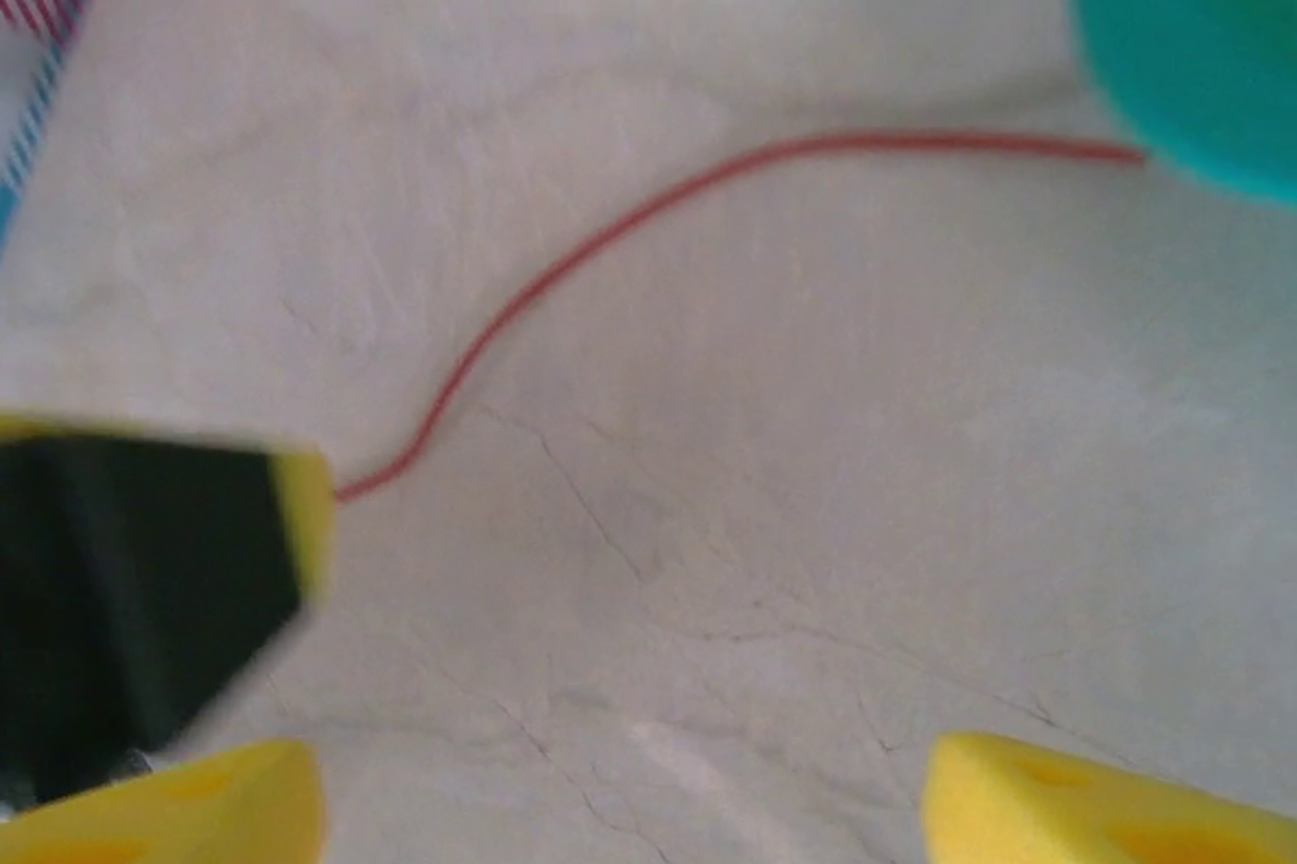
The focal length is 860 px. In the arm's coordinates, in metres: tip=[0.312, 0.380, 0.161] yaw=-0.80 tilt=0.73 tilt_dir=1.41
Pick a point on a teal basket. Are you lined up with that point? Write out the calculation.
Teal basket: at (1197, 18)
Where the gripper would land if lowered straight down: (892, 643)
Error right in the picture ≈ 0.062 m
Error up in the picture ≈ 0.090 m
Picture right, in the arm's axes = (cos(yaw), sin(yaw)) = (cos(-0.80), sin(-0.80)) = (0.697, -0.717)
Picture up, in the arm's axes = (-sin(yaw), cos(yaw)) = (0.717, 0.697)
Move = error right * picture right + error up * picture up = 0.062 * (0.697, -0.717) + 0.090 * (0.717, 0.697) = (0.108, 0.018) m
Goal = tip + move = (0.312, 0.380) + (0.108, 0.018) = (0.420, 0.398) m
Distance to move = sqrt(0.108^2 + 0.018^2) = 0.109 m
Lined up (within 0.02 m)? 0.109 >= 0.02, so no
